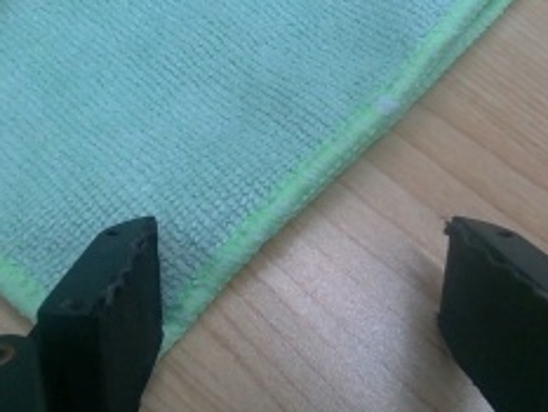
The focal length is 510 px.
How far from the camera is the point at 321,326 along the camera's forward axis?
0.351 ft

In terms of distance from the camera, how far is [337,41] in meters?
0.127

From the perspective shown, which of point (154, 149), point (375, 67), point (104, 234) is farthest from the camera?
point (375, 67)

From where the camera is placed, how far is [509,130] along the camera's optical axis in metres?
0.127

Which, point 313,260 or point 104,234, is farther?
point 313,260

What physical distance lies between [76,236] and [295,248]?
46 millimetres

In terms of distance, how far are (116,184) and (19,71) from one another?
0.044 metres

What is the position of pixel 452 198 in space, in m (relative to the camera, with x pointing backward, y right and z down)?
(-0.119, 0.041, -0.002)

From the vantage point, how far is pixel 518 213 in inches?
4.64

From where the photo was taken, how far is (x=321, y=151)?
0.105 metres

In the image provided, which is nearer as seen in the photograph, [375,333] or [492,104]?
[375,333]

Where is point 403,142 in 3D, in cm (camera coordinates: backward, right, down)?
(-12.6, 3.1, -1.5)

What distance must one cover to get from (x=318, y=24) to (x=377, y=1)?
0.024 metres

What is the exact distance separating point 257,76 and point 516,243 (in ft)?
0.212

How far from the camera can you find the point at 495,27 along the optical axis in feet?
0.464

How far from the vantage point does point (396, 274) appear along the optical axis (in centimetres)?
11.2

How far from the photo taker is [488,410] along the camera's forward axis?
10.0 centimetres

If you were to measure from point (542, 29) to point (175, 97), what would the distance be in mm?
101

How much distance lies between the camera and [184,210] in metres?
0.100

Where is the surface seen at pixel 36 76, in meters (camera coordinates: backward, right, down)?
(-0.120, -0.056, -0.031)

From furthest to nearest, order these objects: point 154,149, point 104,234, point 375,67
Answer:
point 375,67, point 154,149, point 104,234

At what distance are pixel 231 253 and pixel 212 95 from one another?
0.123ft
